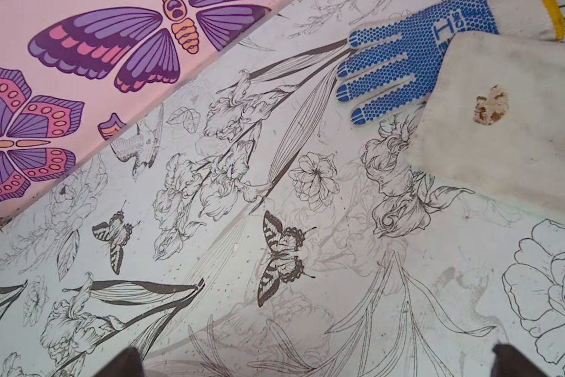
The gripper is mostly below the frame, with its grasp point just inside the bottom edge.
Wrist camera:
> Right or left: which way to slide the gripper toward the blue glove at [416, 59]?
Right
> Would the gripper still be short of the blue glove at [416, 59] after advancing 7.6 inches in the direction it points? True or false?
True
